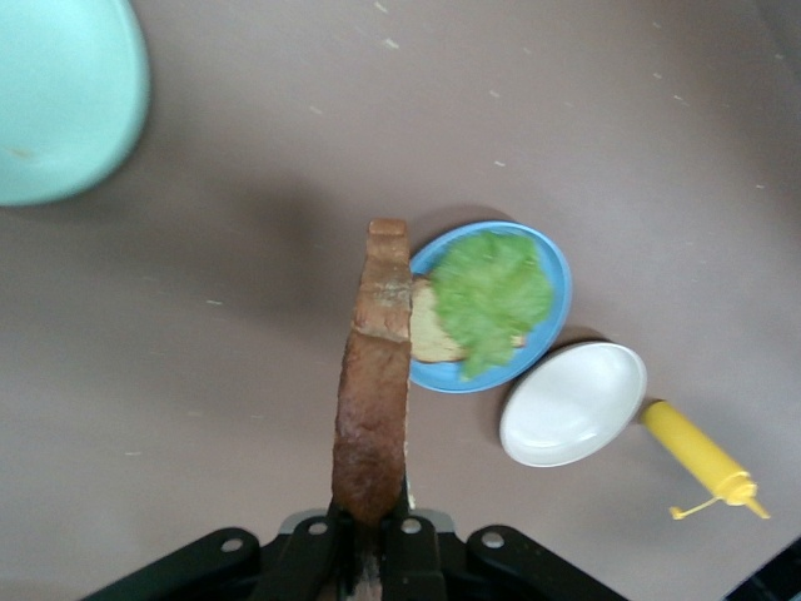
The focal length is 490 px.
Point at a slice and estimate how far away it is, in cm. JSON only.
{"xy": [373, 382], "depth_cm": 12.2}
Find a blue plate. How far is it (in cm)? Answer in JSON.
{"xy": [551, 328], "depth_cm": 53.4}
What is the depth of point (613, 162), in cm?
47.5
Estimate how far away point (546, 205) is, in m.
0.480
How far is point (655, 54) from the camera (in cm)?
43.1
